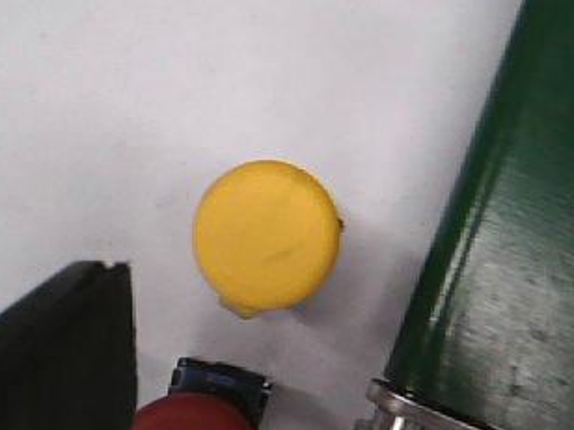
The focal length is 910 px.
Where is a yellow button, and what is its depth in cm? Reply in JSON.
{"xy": [265, 229], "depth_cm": 23.7}
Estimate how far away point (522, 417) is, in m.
0.239
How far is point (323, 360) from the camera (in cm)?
30.5
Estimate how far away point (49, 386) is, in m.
0.090
